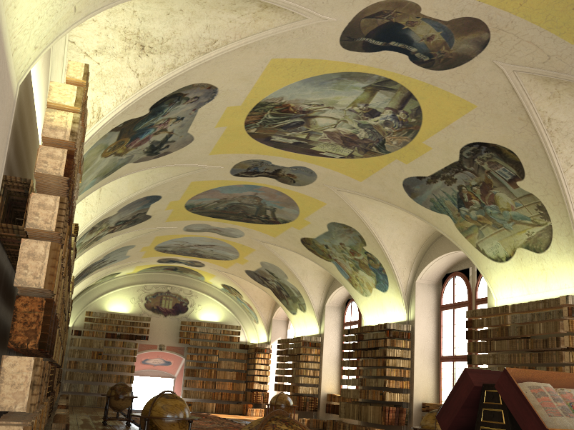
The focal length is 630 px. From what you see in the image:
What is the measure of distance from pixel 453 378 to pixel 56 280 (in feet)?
50.7

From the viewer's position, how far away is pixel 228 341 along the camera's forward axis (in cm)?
3534

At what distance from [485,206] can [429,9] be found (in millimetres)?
6538

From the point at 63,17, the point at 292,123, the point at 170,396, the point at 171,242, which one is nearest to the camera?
the point at 63,17

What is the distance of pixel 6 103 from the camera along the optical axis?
5.39 metres

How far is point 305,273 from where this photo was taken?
2717 centimetres

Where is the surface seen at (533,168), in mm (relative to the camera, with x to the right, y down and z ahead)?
(5138, -974, 13172)

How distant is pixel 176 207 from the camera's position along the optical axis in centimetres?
2123

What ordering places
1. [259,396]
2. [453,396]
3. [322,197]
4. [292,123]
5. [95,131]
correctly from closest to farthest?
[453,396] < [95,131] < [292,123] < [322,197] < [259,396]

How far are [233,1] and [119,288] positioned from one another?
28.0 m

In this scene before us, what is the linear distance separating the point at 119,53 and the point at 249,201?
11.2 metres

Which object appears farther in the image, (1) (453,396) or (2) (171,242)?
(2) (171,242)

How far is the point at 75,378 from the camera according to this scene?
32.4 meters

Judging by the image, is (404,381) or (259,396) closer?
(404,381)

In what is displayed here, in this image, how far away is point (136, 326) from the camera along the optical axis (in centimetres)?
3475

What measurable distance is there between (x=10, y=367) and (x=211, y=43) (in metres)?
6.13

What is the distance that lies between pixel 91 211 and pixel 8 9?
522 inches

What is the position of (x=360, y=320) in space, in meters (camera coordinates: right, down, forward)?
(3.07, 4.40, 26.30)

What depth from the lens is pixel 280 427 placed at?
5.33m

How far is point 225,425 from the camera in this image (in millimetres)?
24450

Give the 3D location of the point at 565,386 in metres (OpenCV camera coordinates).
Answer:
(2.78, 1.71, 6.25)

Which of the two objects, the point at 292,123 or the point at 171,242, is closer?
the point at 292,123

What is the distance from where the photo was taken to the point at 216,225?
80.1ft
